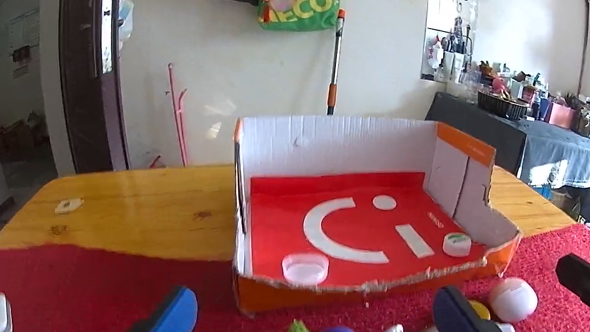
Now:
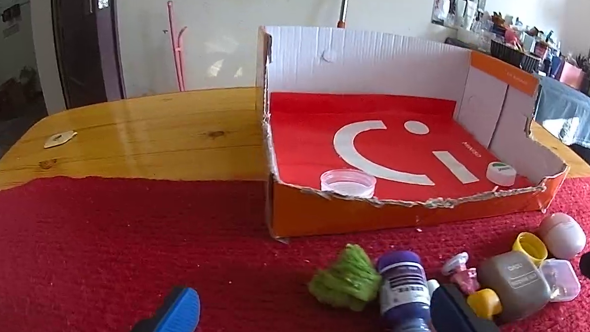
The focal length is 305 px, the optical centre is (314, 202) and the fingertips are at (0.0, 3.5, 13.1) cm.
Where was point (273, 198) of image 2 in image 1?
[238, 285]
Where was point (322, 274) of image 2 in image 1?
out of view
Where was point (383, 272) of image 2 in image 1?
out of view
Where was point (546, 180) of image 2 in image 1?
[488, 254]
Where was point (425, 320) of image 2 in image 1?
out of view
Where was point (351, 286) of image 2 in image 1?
out of view
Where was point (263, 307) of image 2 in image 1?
out of view
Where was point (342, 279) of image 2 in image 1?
out of view
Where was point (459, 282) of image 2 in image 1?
out of view
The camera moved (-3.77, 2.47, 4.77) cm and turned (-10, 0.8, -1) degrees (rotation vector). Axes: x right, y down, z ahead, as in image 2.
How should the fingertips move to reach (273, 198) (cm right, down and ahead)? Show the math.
In image 1: (238, 285)
Lens distortion: too large to triangulate
Depth by eye ≈ 17.8 cm
Right of the camera = (x − centre x) × depth ÷ focal length = (273 − 314) × 17.8 ÷ 305 = -2.4 cm
Down from the camera = (y − centre y) × depth ÷ focal length = (198 − 202) × 17.8 ÷ 305 = -0.2 cm
Offset = (right, down, depth) − fingertips = (-2.4, -0.2, 17.8) − (0.0, 3.5, 13.1) = (-2.4, -3.7, 4.7) cm
Between the fingers? no
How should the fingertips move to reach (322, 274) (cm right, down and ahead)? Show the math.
In image 1: out of view, so can't triangulate
Depth by eye ≈ 16.2 cm
Right of the camera = (x − centre x) × depth ÷ focal length = (322 − 314) × 16.2 ÷ 305 = 0.4 cm
Down from the camera = (y − centre y) × depth ÷ focal length = (274 − 202) × 16.2 ÷ 305 = 3.8 cm
Offset = (right, down, depth) − fingertips = (0.4, 3.8, 16.2) − (0.0, 3.5, 13.1) = (0.4, 0.3, 3.1) cm
Between the fingers? no
